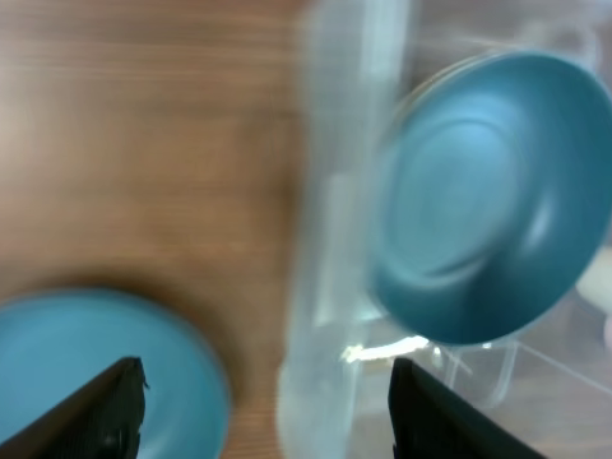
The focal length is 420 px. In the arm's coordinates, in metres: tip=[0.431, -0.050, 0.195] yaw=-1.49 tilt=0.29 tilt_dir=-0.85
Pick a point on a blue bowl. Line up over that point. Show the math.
Blue bowl: pixel (500, 170)
Spot straight below the gripper: (201, 196)
Error right in the image ~ 0.226 m
Error up in the image ~ 0.017 m
Image right, in the arm's axes = (cos(yaw), sin(yaw)) = (cos(-1.49), sin(-1.49)) = (0.081, -0.997)
Image up, in the arm's axes = (-sin(yaw), cos(yaw)) = (0.997, 0.081)
Move = error right * image right + error up * image up = 0.226 * (0.081, -0.997) + 0.017 * (0.997, 0.081) = (0.035, -0.224) m
New position = tip + move = (0.431, -0.050) + (0.035, -0.224) = (0.466, -0.274) m
Length of the move = sqrt(0.035**2 + (-0.224)**2) = 0.227 m
Lined up before the move (within 0.02 m)? 0.227 >= 0.02, so no
